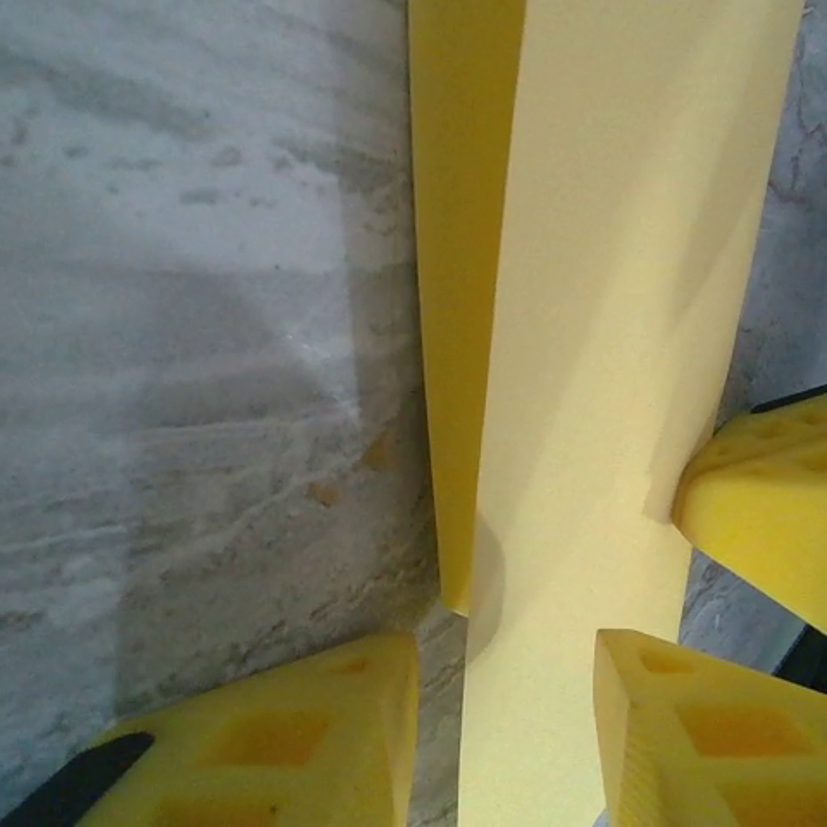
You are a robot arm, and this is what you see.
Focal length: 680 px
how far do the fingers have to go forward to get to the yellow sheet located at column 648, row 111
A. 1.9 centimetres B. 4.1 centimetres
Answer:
B.
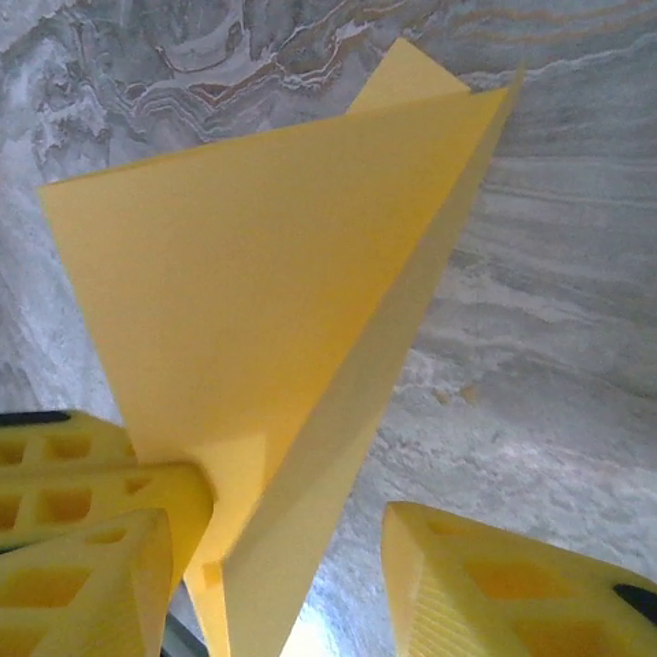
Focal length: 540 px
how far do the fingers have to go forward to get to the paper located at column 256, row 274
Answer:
1.8 centimetres
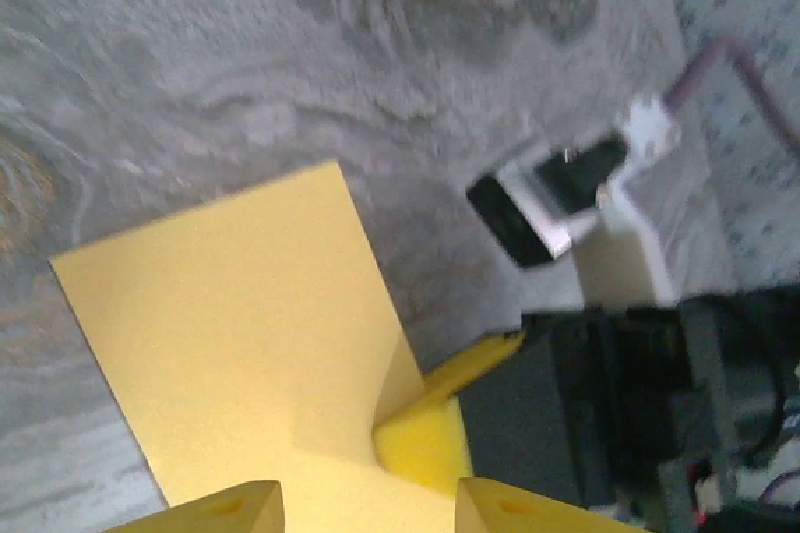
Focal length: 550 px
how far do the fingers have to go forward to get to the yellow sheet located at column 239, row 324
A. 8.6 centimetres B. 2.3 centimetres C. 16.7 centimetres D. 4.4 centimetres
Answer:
A.
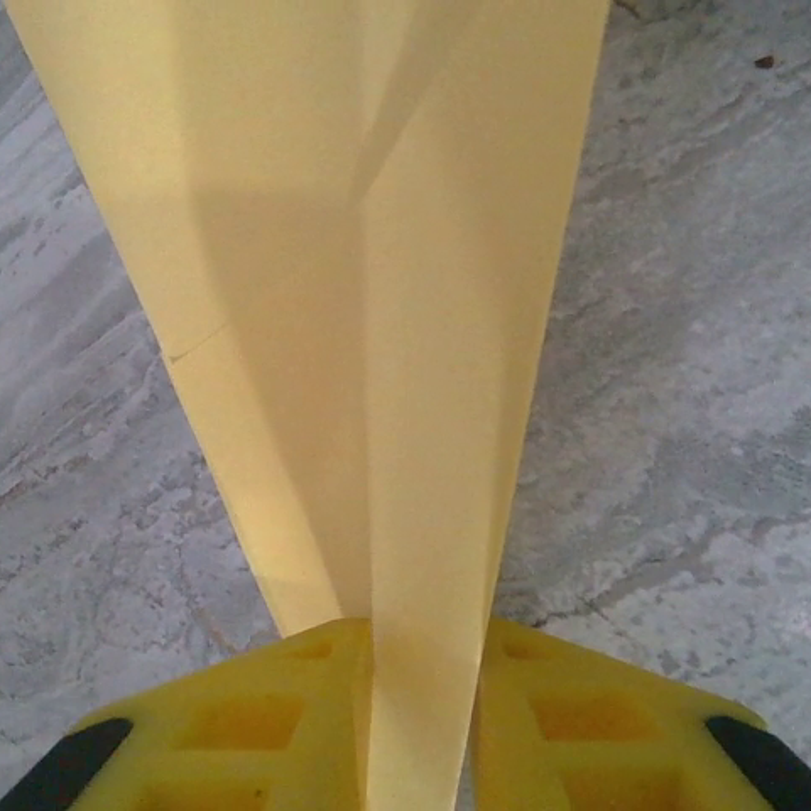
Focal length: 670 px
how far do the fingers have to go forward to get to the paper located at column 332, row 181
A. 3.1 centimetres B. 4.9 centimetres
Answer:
A.
